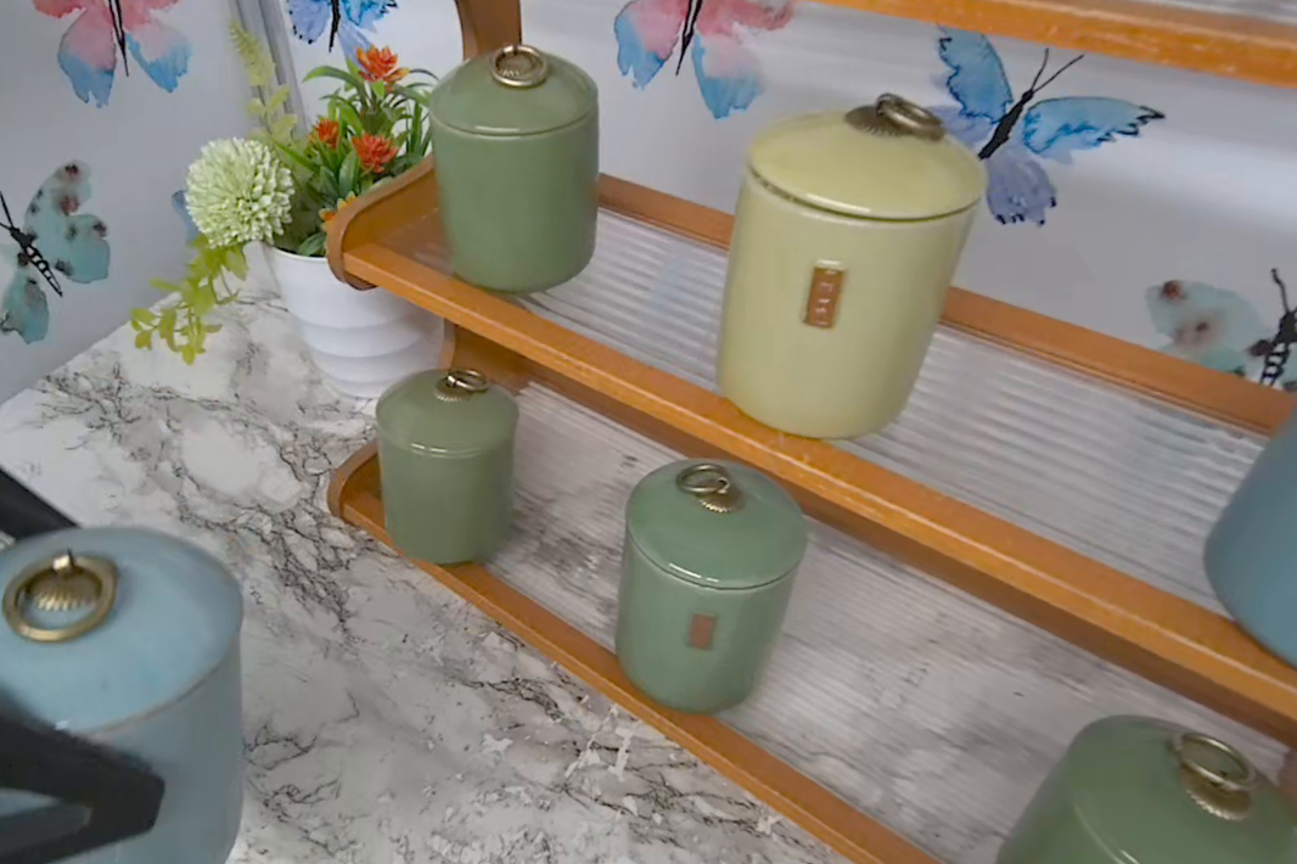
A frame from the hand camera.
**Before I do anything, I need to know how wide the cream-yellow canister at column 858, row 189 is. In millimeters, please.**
Roughly 74 millimeters.

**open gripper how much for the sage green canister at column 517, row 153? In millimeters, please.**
Roughly 72 millimeters.

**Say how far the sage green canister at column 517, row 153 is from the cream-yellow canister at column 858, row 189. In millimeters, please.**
Roughly 145 millimeters.

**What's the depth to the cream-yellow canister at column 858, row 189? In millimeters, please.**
Roughly 258 millimeters.

